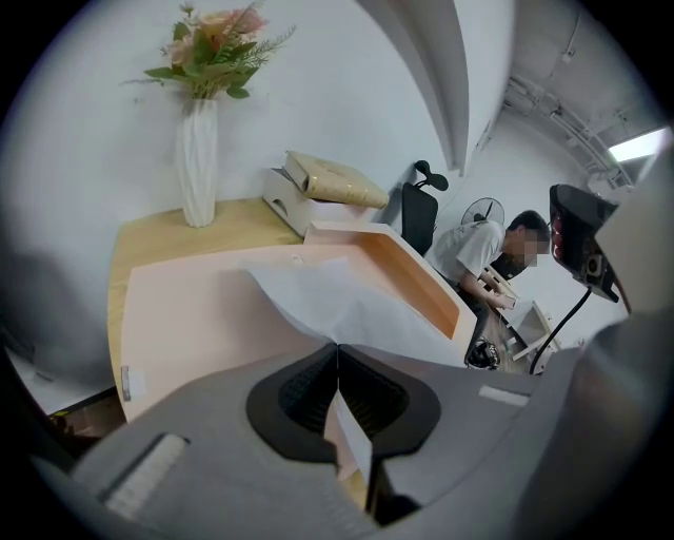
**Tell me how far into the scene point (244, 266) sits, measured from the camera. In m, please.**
Depth: 0.230 meters.

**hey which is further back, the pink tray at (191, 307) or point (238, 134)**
point (238, 134)

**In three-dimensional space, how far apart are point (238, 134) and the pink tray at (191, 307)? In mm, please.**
Close to 341 millimeters.

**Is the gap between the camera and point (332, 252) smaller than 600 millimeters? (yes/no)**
Yes

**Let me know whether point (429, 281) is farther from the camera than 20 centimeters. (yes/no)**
Yes

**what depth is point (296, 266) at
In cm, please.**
Looks like 27.0 centimeters.

